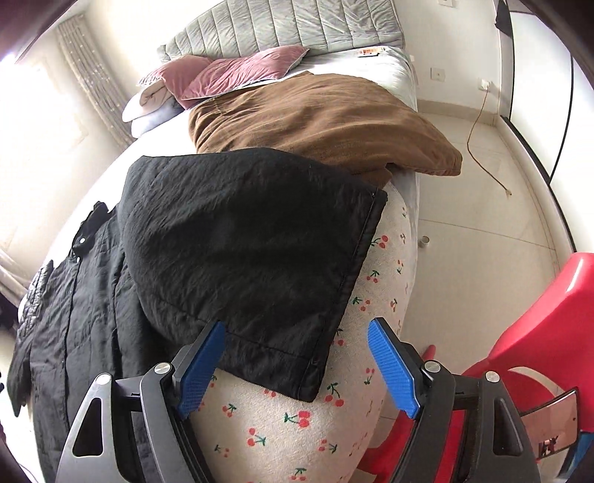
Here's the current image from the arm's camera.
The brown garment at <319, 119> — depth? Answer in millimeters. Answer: 246
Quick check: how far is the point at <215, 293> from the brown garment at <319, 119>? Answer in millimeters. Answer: 234
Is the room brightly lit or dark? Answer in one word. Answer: Bright
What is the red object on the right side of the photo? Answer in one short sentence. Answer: It is a red plastic chair.
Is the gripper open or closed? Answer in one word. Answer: Open
